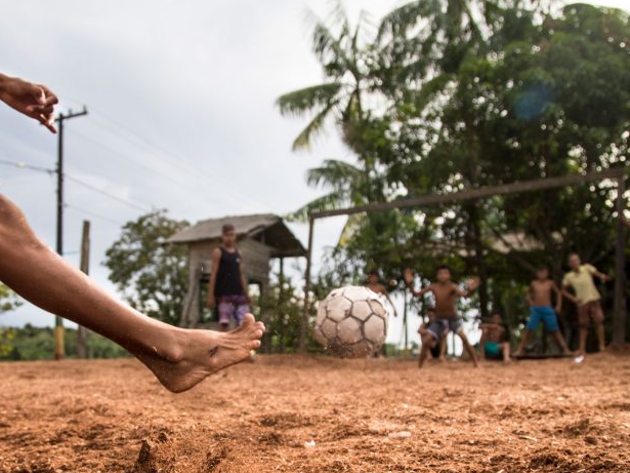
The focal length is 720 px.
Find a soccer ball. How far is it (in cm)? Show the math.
Position in the image: (351, 322)
Edges: (316, 320), (386, 324)
Size in the image = √((386 − 316)² + (324 − 320)²) = 70 px
True size ≈ 21.6 cm
Distance = focal length × true size ÷ size in the image = 720 × 21.6 ÷ 70 = 222.2 cm
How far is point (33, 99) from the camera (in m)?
1.298
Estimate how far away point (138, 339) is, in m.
1.092
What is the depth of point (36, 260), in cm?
104.4
